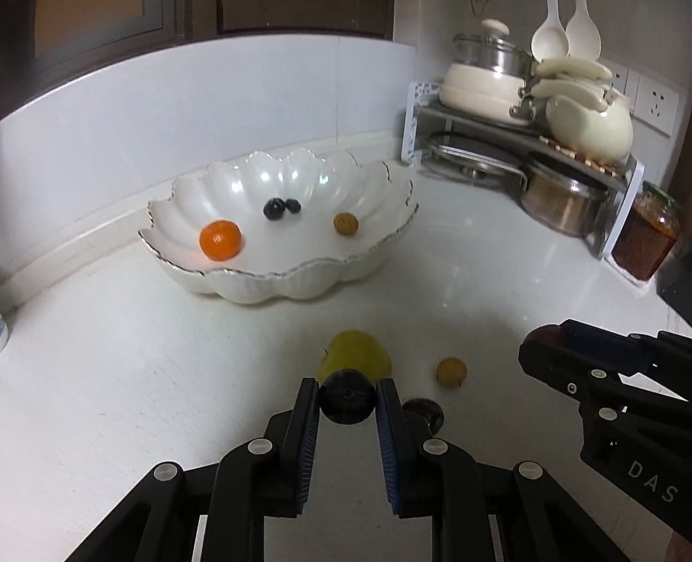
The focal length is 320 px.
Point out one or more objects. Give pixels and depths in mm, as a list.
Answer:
- small tan fruit (346, 224): 338 mm
- white scalloped bowl (299, 277): 216 mm
- corner rack (520, 133): 392 mm
- dark round fruit (347, 398): 110 mm
- yellow-green fruit (358, 354): 183 mm

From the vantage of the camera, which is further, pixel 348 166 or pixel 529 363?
pixel 348 166

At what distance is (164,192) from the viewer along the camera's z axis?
0.367 metres

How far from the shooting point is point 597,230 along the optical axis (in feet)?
1.365

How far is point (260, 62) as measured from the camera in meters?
0.351

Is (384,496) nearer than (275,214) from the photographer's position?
Yes

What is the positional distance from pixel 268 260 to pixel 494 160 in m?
0.391

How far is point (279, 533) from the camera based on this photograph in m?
0.133

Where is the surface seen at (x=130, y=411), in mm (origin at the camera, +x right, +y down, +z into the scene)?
(-162, 94, 182)

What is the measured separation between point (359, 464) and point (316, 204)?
0.311 meters

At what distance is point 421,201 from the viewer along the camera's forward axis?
17.70 inches

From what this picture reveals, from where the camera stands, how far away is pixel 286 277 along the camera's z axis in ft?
0.696

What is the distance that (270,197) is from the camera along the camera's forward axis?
401 mm

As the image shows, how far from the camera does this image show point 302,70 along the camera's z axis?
395mm

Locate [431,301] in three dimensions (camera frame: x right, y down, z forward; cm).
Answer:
(7.9, 1.8, 28.5)

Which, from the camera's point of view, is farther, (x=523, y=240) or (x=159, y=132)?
(x=523, y=240)

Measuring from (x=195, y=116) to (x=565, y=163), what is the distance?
530 millimetres

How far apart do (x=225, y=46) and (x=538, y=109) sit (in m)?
0.488
